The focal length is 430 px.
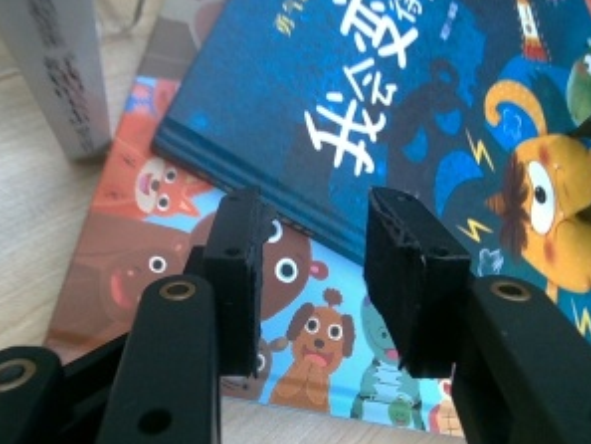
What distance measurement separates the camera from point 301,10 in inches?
6.61

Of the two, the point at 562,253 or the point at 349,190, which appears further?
the point at 562,253

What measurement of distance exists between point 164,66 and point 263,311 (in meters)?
0.093

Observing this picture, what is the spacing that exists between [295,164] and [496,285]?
3.73 inches

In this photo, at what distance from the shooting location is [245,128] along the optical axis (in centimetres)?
15.0

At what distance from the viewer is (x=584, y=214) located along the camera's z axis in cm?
21.9

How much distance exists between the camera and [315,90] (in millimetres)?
165

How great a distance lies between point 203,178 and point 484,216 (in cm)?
12.5

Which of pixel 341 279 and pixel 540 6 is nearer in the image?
pixel 341 279

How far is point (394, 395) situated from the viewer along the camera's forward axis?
0.171 meters

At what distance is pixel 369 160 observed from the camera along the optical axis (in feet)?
0.563

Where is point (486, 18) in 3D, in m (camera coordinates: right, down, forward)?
(0.094, -0.100, 0.216)

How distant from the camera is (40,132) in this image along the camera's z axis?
14.6 cm

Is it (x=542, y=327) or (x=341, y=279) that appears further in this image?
(x=341, y=279)

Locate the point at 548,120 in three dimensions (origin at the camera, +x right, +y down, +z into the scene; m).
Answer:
(0.129, -0.052, 0.226)

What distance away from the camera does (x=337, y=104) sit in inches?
6.64

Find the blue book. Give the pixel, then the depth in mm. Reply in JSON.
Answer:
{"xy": [408, 98], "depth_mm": 186}

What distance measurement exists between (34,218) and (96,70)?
0.074 metres
